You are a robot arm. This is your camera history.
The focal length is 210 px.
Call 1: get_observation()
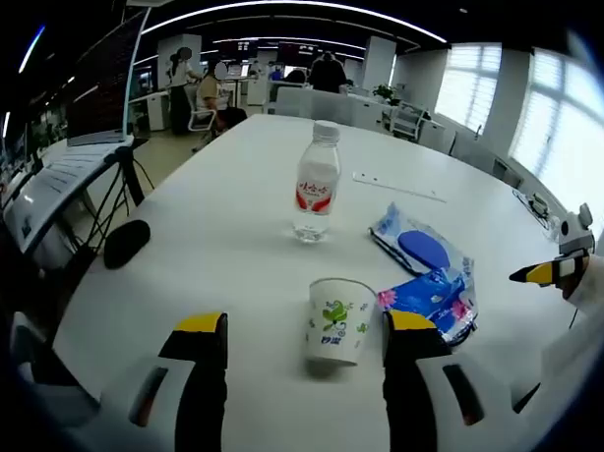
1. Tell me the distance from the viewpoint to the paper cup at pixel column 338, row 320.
The camera is 17.0 cm from the paper cup at pixel column 338, row 320.
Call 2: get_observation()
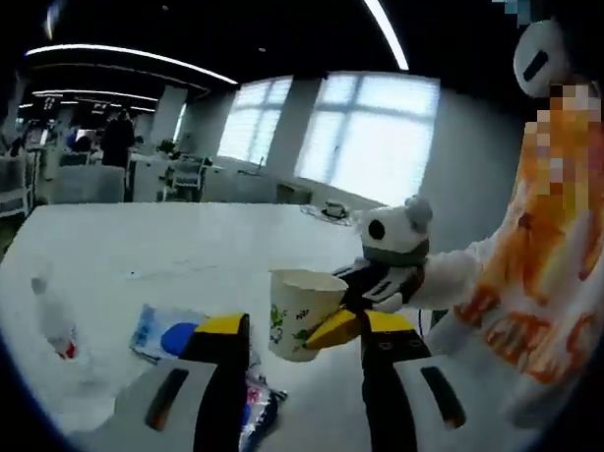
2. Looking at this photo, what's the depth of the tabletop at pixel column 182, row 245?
57.3 cm from the camera.
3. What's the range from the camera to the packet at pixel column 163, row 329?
26.1 cm.
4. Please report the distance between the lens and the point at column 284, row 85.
Depth: 302.1 cm.
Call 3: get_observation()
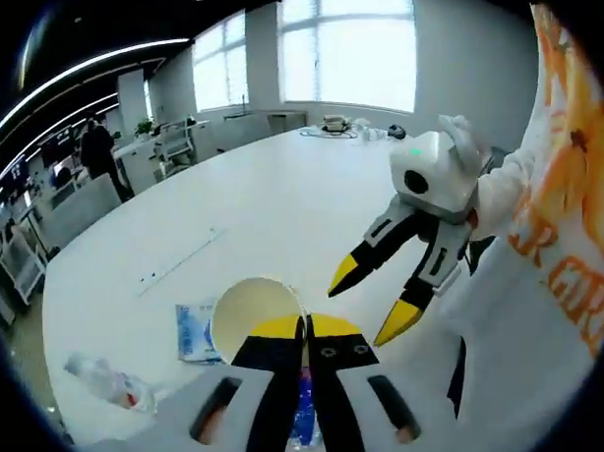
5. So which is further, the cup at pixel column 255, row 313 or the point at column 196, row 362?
The point at column 196, row 362, I'd say.
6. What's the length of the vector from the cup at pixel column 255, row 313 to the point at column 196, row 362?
Around 21.1 cm.
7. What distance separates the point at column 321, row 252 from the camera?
The point at column 321, row 252 sits about 43.0 cm away.
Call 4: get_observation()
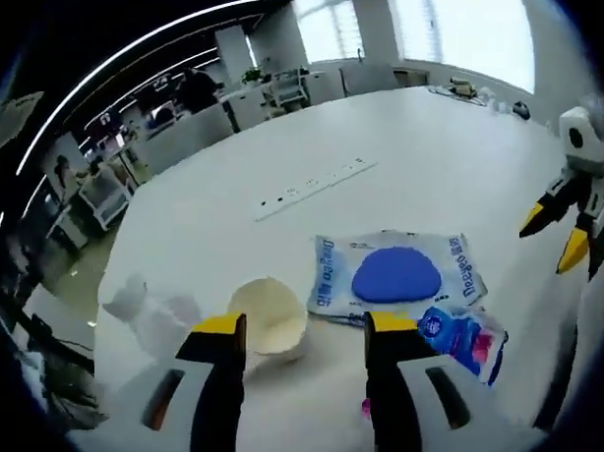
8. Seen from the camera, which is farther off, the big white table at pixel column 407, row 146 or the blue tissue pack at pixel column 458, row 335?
The farther one is the big white table.
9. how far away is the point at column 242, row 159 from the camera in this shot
About 57.2 cm from the camera.
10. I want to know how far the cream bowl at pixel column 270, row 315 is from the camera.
17.7 cm.
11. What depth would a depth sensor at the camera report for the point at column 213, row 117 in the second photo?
Close to 417.1 cm.
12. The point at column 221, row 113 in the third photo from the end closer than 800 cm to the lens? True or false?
true
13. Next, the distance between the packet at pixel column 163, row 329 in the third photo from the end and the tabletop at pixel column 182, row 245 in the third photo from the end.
They're about 36.1 cm apart.
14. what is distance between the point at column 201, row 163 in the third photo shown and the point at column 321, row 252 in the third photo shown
It's about 85.1 cm.
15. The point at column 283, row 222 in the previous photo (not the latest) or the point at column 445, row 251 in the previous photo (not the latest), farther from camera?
The point at column 283, row 222 in the previous photo (not the latest) is the farther one.
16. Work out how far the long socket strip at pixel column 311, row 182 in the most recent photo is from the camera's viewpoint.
It's roughly 41.1 cm from the lens.
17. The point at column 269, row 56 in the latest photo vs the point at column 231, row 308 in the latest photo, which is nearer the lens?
Going with the point at column 231, row 308 in the latest photo.
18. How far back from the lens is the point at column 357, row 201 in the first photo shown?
Close to 42.3 cm.
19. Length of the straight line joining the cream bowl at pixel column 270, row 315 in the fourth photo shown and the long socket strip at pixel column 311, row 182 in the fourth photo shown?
I get 29.3 cm.
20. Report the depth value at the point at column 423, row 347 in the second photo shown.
Roughly 6.6 cm from the viewpoint.
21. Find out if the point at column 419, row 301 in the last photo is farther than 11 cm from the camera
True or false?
true
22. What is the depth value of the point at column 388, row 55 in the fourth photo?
It's 184.7 cm away.
